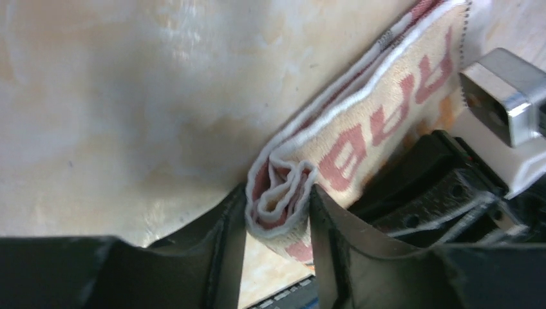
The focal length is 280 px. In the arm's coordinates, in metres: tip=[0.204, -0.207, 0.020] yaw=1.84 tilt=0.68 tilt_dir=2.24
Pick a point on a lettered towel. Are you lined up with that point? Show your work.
Lettered towel: pixel (393, 100)
Spot straight below the gripper: (263, 177)
Error right in the picture ≈ 0.084 m
Error up in the picture ≈ 0.032 m
Picture right, in the arm's axes = (cos(yaw), sin(yaw)) = (cos(1.84), sin(1.84)) = (-0.266, 0.964)
Picture up, in the arm's axes = (-sin(yaw), cos(yaw)) = (-0.964, -0.266)
Move = error right × picture right + error up × picture up = 0.084 × (-0.266, 0.964) + 0.032 × (-0.964, -0.266) = (-0.053, 0.072) m
Target = tip + move = (0.204, -0.207) + (-0.053, 0.072) = (0.151, -0.135) m
Distance to move = √((-0.053)² + 0.072²) = 0.089 m
Lined up (within 0.02 m)? 0.089 ≥ 0.02, so no
